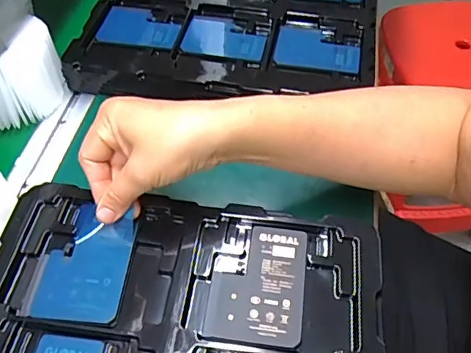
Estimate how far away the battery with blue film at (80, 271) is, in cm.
36.0
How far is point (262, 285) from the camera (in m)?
0.35
